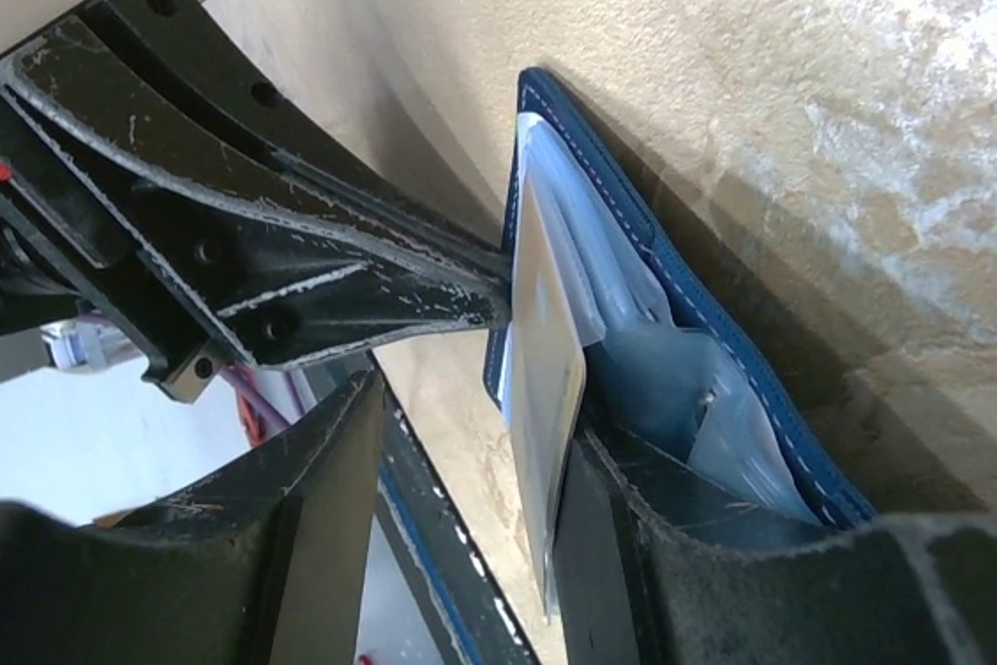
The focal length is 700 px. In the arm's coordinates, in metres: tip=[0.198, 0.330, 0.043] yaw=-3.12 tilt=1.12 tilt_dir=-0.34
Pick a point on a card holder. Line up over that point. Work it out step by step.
Card holder: at (673, 350)
Going straight down, the gripper lands at: (516, 364)
Offset right in the image ≈ 0.039 m
Offset up in the image ≈ 0.026 m
Image right, in the arm's axes = (cos(yaw), sin(yaw)) = (cos(-3.12), sin(-3.12)) = (-1.000, -0.022)
Image up, in the arm's axes = (-sin(yaw), cos(yaw)) = (0.022, -1.000)
Move = offset right × image right + offset up × image up = 0.039 × (-1.000, -0.022) + 0.026 × (0.022, -1.000) = (-0.038, -0.027) m
New position = tip + move = (0.198, 0.330) + (-0.038, -0.027) = (0.160, 0.303) m
Distance to move = √((-0.038)² + (-0.027)²) = 0.047 m
Lined up before the move (within 0.02 m)? 0.047 ≥ 0.02, so no
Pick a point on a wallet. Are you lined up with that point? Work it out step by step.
Wallet: at (830, 496)
Going straight down, the gripper lands at: (516, 364)
Offset right in the image ≈ 0.071 m
Offset up in the image ≈ 0.022 m (as if seen from straight overhead; perspective puts the point's pixel below the landing spot)
Image right, in the arm's axes = (cos(yaw), sin(yaw)) = (cos(-3.12), sin(-3.12)) = (-1.000, -0.022)
Image up, in the arm's axes = (-sin(yaw), cos(yaw)) = (0.022, -1.000)
Move = offset right × image right + offset up × image up = 0.071 × (-1.000, -0.022) + 0.022 × (0.022, -1.000) = (-0.071, -0.024) m
New position = tip + move = (0.198, 0.330) + (-0.071, -0.024) = (0.127, 0.306) m
Distance to move = √((-0.071)² + (-0.024)²) = 0.075 m
Lined up (within 0.02 m)? 0.075 ≥ 0.02, so no
